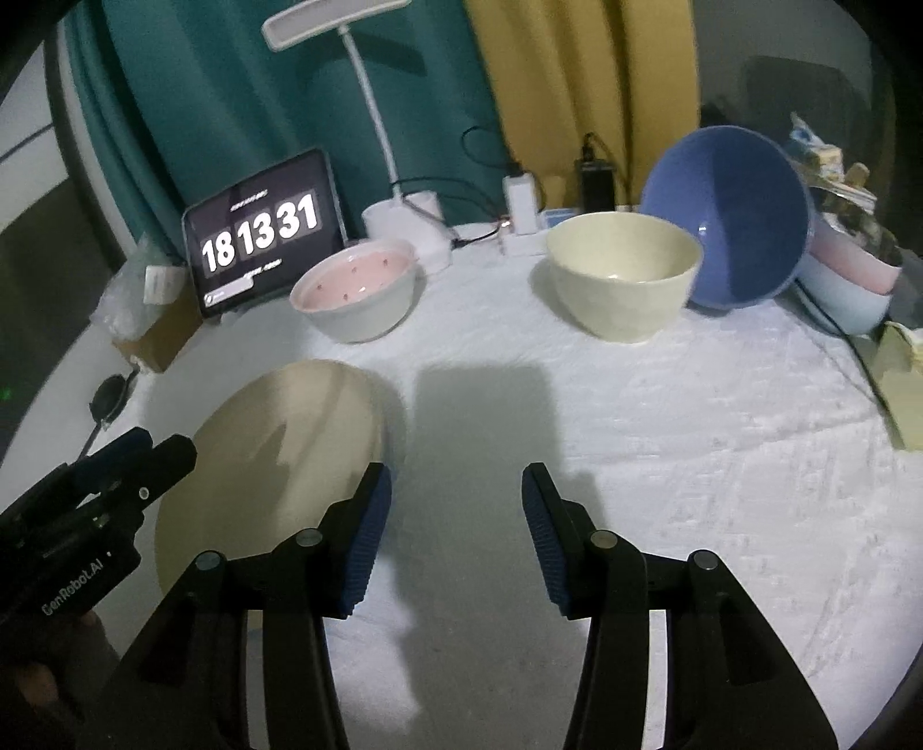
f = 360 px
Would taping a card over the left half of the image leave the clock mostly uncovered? No.
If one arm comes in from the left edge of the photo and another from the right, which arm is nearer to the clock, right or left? Left.
